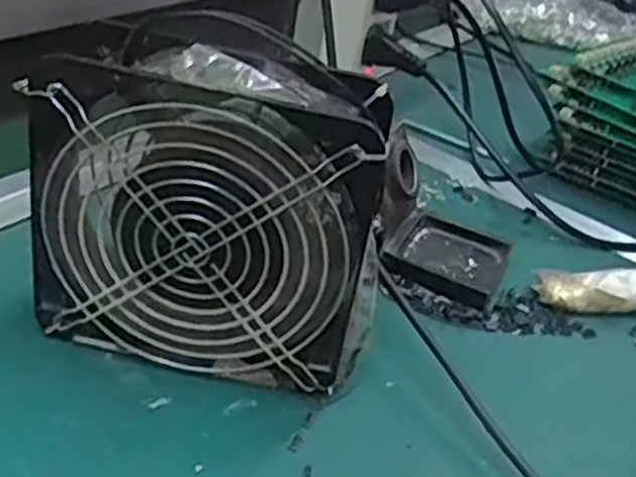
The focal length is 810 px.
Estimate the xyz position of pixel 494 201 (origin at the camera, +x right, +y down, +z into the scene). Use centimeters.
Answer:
(13.1, -2.7, 59.3)

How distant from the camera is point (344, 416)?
1.288 ft

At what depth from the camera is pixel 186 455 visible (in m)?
0.36

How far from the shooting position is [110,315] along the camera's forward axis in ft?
1.28

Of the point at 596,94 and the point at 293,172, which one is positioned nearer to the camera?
the point at 293,172

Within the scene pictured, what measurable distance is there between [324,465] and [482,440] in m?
0.08

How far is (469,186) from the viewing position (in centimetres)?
60.4

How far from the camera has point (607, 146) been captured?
597mm

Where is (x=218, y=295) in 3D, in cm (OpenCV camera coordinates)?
(-4.5, 2.6, 37.1)

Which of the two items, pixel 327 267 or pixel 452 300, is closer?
pixel 327 267

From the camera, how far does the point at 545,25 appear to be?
922 mm

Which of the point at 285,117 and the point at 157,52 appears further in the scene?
the point at 157,52

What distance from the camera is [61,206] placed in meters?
0.36

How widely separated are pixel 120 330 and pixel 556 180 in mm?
375

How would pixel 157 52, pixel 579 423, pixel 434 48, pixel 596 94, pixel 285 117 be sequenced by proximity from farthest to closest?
pixel 434 48 > pixel 596 94 > pixel 579 423 > pixel 157 52 > pixel 285 117

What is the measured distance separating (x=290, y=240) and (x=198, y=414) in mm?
96

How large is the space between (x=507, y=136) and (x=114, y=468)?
431 millimetres

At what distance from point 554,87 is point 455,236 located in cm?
17.0

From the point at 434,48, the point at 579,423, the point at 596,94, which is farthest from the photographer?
the point at 434,48

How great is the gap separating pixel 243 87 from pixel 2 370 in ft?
0.60

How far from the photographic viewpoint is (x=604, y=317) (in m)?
0.49

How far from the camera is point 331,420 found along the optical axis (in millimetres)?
388

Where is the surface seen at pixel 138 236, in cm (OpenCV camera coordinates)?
(-8.1, -0.1, 36.5)
